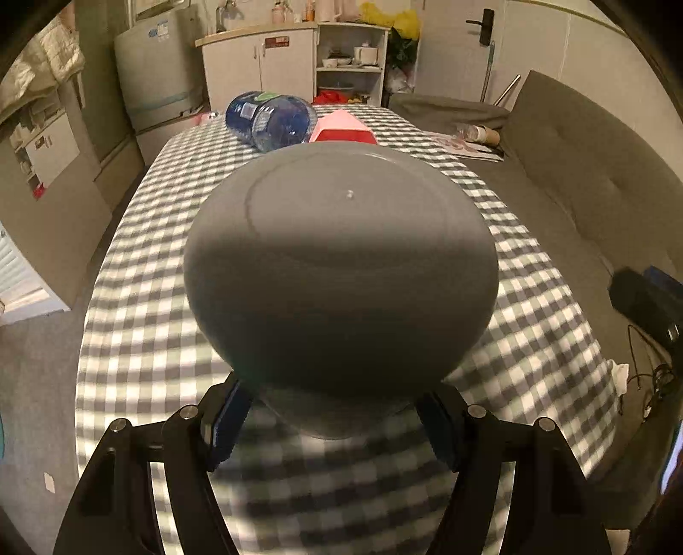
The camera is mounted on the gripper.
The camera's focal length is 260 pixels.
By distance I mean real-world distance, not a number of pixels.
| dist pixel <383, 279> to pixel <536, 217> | 0.812 m |
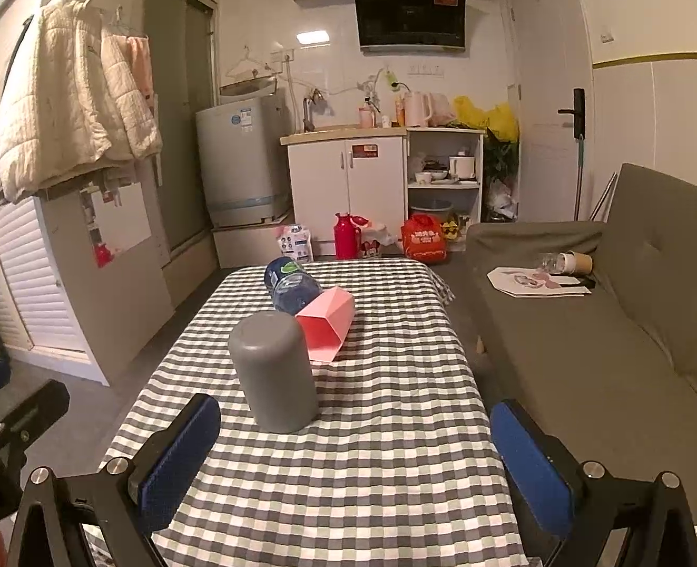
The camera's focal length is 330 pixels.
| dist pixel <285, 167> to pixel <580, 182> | 1.729 m |
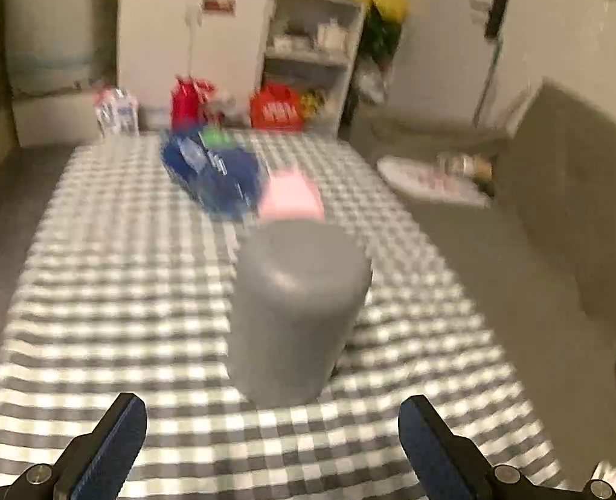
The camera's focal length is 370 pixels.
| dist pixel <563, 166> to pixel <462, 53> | 0.872 m |
